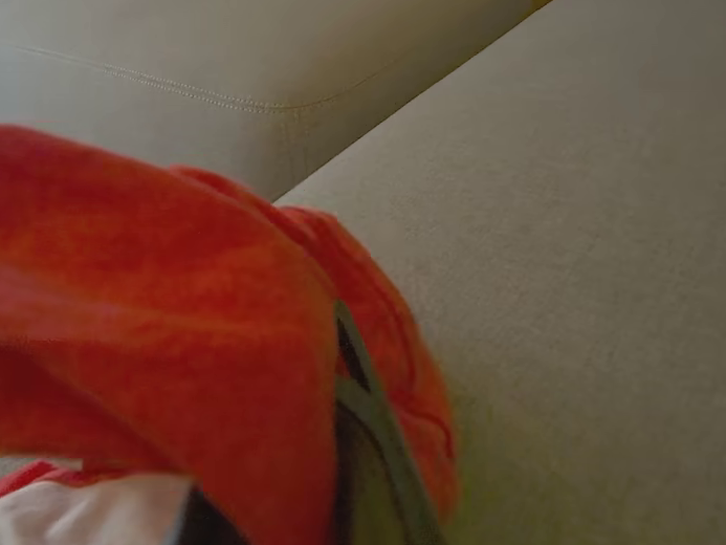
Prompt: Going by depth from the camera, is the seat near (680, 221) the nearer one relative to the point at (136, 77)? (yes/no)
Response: yes

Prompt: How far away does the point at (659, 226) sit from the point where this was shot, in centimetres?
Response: ~24.4 cm

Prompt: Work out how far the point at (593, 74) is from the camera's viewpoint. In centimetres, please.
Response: ~36.3 cm

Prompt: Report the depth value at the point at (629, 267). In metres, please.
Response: ~0.227 m

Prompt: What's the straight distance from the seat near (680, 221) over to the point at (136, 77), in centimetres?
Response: ~53.7 cm

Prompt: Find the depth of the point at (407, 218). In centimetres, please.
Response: ~26.5 cm

